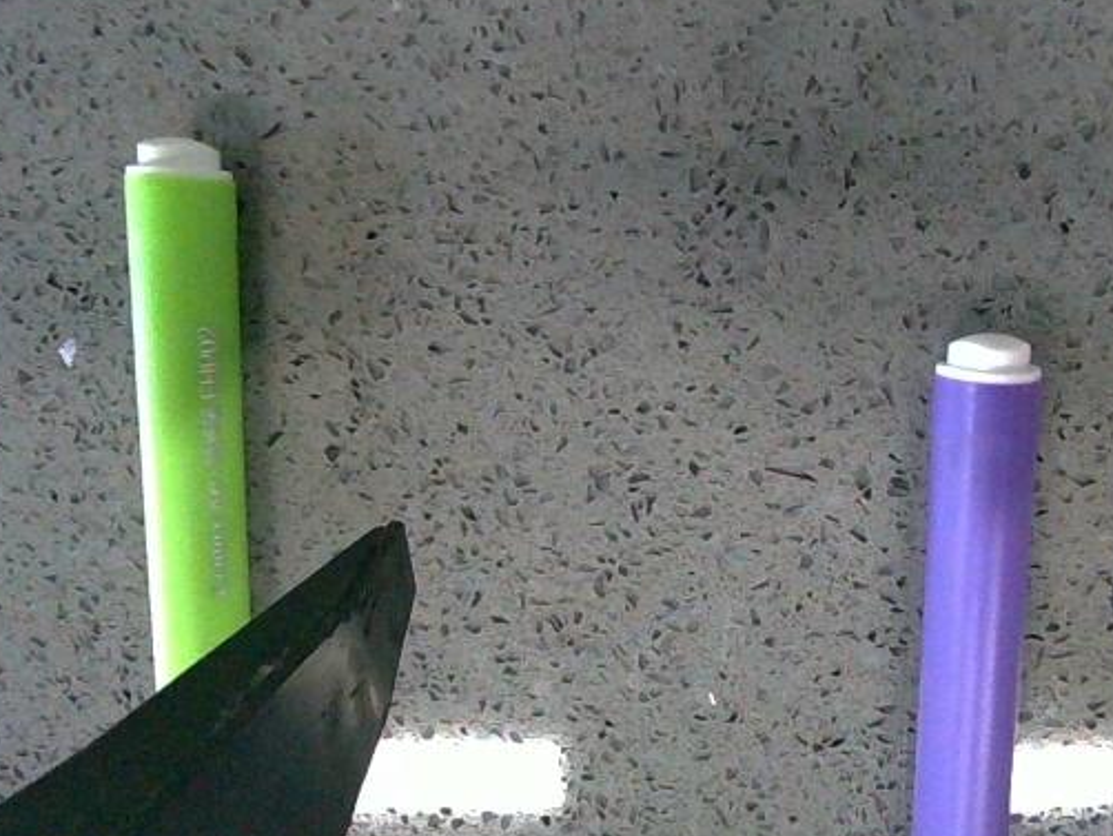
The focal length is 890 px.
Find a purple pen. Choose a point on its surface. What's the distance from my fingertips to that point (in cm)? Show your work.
Where the fingertips would meet: at (753, 563), depth: about 10.2 cm
Purple pen: at (989, 380), depth: about 12.7 cm
Ahead = object depth - fingertip depth = 12.7 - 10.2 = 2.5 cm
Right of the fingertips: about 3.6 cm
Down from the fingertips: about -2.1 cm
Straight-line distance = sqrt(ahead^2 + right^2 + down^2) = sqrt(2.5^2 + 3.6^2 + (-2.1)^2) = 4.9 cm
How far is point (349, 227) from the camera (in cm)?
14.5
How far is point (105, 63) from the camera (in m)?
0.146
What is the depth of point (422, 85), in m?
0.141
